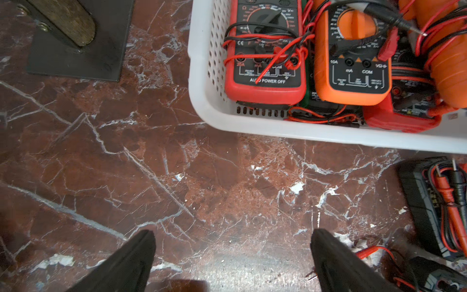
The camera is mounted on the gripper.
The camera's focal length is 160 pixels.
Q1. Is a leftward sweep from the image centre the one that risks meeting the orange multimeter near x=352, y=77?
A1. no

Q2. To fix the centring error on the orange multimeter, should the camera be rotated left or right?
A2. right

